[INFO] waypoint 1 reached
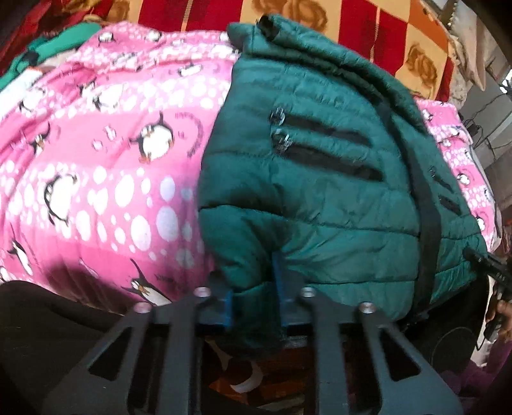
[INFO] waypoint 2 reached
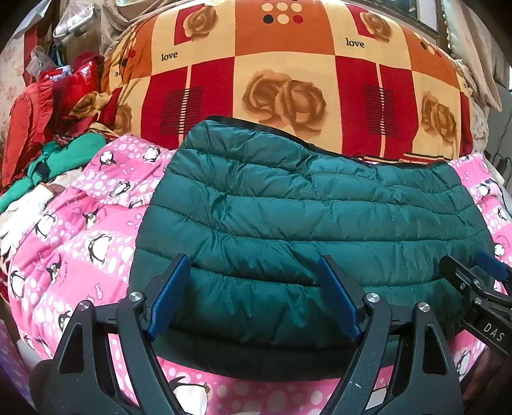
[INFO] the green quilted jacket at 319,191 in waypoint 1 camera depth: 137mm
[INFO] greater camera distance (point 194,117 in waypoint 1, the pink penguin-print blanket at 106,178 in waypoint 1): Point 194,117 in waypoint 1
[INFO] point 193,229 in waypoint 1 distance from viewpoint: 132mm
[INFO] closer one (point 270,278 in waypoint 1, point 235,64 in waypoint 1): Point 270,278 in waypoint 1
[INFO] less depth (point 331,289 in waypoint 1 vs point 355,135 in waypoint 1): Point 331,289 in waypoint 1
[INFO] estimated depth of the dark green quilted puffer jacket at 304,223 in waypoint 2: 155mm
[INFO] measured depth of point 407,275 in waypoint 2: 116mm
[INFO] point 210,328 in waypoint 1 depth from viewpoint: 65mm
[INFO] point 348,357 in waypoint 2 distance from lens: 93mm
